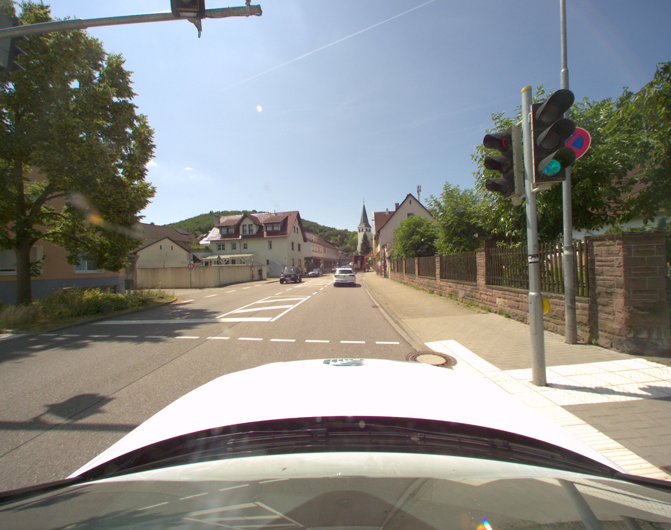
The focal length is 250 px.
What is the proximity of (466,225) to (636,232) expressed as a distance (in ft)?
22.3

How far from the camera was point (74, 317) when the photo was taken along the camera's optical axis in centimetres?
766

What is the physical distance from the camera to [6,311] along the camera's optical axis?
7.39m

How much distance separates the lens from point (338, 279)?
744 inches

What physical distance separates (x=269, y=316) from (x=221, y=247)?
134ft

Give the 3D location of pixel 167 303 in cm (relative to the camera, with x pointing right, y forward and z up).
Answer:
(-779, 1132, -177)

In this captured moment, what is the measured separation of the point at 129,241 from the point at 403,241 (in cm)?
1600

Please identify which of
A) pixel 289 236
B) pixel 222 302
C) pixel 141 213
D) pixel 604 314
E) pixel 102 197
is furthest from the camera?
pixel 289 236

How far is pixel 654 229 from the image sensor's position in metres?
4.24

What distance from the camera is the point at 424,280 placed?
1347cm

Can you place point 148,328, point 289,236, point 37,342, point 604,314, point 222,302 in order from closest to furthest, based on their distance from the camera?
point 604,314, point 37,342, point 148,328, point 222,302, point 289,236

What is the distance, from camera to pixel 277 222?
42.0 m

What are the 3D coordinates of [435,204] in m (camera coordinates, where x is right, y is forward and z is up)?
(4.37, 11.52, 2.70)

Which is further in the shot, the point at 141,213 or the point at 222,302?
the point at 222,302

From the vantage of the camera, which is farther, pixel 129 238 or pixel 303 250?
pixel 303 250

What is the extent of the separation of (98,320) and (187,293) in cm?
1229

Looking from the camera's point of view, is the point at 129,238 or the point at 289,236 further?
the point at 289,236

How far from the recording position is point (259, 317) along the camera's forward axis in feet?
24.9

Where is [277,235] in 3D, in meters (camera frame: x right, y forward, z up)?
(-10.44, 41.67, 4.64)

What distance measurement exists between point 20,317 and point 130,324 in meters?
2.71

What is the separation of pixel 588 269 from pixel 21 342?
1113cm

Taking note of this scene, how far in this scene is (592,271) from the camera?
4150 mm

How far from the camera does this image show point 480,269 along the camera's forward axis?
7694 millimetres
